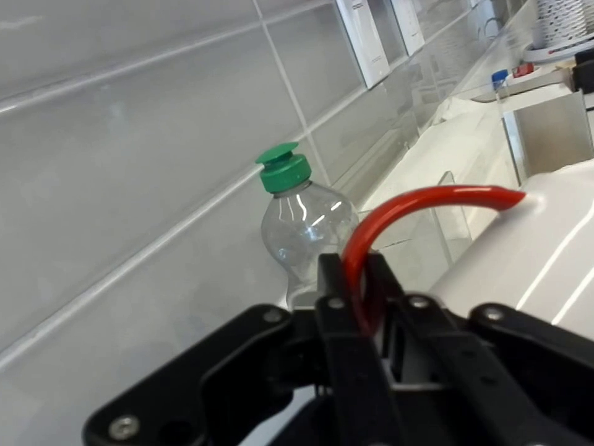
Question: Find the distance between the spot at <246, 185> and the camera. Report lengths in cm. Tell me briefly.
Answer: About 36.6 cm from the camera.

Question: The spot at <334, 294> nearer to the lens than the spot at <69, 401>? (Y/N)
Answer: Y.

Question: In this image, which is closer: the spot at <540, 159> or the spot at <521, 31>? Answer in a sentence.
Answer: The spot at <540, 159> is closer to the camera.

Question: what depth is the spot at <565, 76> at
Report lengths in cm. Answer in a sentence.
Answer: The depth is 60.4 cm.

